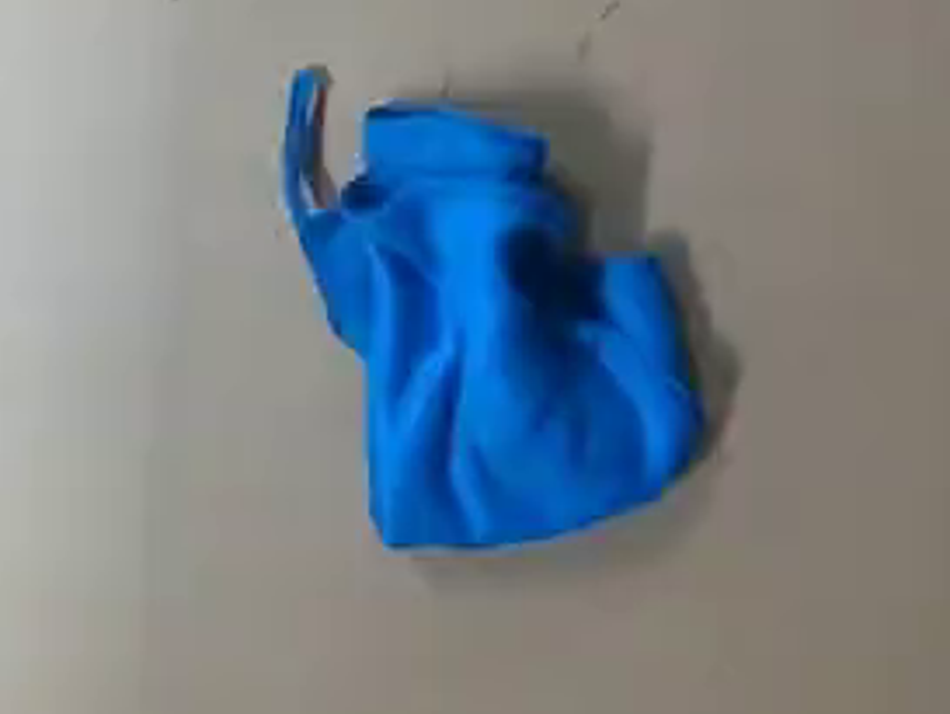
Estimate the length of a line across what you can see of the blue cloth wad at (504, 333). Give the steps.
Actual size ≈ 14.2 cm
Endpoints: (439, 101), (561, 533)
Apparent size = √((561 - 439)² + (533 - 101)²) = 449 px
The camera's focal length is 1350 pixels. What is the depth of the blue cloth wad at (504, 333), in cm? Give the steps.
Distance = focal length × actual size / apparent size = 1350 × 14.2 / 449 = 42.7 cm
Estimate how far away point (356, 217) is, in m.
0.414
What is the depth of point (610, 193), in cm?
42.8
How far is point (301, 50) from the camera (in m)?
0.415
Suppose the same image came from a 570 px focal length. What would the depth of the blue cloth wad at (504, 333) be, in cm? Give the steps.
Distance = focal length × actual size / apparent size = 570 × 14.2 / 449 = 18.0 cm
